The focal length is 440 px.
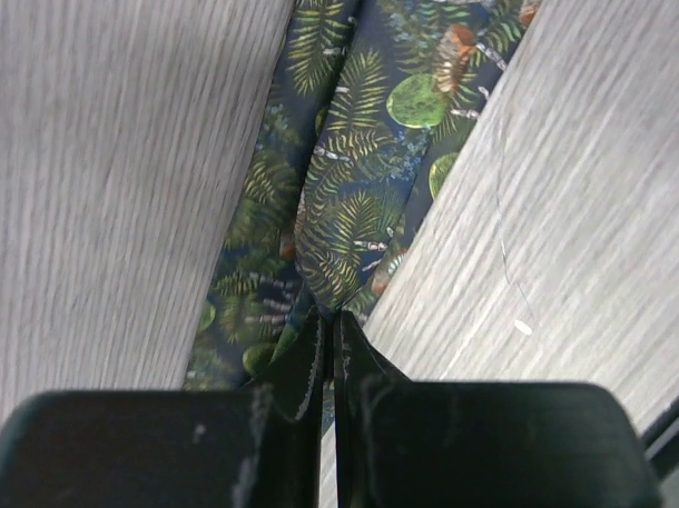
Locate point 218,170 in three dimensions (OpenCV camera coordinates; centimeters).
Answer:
(-3.7, -2.5, 13.4)

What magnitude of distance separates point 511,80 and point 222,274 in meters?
0.109

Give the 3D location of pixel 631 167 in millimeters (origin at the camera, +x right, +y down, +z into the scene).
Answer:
(98, -29, 145)

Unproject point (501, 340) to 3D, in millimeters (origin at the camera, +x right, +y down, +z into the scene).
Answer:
(65, 35, 174)

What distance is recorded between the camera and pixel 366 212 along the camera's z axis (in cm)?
13.3

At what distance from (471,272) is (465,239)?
0.014m

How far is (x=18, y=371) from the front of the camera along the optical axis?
0.160 m

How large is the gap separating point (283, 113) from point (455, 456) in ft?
0.360

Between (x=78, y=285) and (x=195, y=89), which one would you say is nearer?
(x=195, y=89)

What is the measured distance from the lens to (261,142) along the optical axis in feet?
0.417

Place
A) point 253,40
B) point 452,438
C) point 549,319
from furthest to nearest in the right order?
point 549,319 > point 253,40 > point 452,438

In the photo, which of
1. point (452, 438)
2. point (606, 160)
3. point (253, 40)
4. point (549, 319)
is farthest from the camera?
point (549, 319)

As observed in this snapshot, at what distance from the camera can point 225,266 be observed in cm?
14.5

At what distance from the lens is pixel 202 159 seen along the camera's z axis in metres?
0.132

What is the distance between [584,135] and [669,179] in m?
0.039

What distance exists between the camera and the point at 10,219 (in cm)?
13.5

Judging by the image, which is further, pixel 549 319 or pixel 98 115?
pixel 549 319

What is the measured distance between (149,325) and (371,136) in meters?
0.102

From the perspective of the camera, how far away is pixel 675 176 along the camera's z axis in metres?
0.148

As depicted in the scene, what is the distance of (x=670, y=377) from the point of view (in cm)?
19.2

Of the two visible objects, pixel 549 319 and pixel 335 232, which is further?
pixel 549 319

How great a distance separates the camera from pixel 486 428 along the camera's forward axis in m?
0.032
